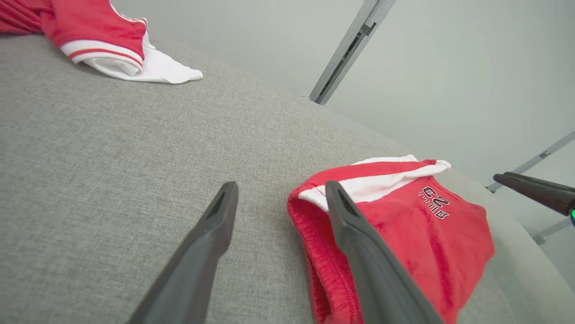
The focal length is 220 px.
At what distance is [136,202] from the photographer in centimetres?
13.8

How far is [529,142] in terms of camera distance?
2.857 ft

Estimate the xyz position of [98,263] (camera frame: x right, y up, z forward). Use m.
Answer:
(-0.099, -0.049, 0.112)

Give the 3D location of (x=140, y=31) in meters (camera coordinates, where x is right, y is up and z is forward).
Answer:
(-0.161, 0.154, 0.234)

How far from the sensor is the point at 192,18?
585mm

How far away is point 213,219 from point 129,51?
0.221m

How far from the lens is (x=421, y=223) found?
0.227 m

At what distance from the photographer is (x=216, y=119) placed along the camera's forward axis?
226 millimetres

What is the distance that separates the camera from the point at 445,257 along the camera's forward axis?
199 mm

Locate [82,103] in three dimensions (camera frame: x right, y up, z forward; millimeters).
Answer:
(-162, 54, 168)

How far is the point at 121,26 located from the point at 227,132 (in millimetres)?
167

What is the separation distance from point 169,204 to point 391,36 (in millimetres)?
728

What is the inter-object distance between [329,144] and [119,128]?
22.6 cm

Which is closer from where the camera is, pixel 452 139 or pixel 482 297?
pixel 482 297

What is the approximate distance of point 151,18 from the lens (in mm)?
581

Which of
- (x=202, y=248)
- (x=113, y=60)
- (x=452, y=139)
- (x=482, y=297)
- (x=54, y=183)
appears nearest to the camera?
(x=202, y=248)

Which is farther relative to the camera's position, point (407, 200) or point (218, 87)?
point (218, 87)

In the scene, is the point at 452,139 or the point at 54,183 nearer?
the point at 54,183

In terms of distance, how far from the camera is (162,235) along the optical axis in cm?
13.4

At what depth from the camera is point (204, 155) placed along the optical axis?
7.33 inches

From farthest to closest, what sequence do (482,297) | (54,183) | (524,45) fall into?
1. (524,45)
2. (482,297)
3. (54,183)

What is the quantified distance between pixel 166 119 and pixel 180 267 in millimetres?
170

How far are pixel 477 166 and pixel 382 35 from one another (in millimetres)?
782
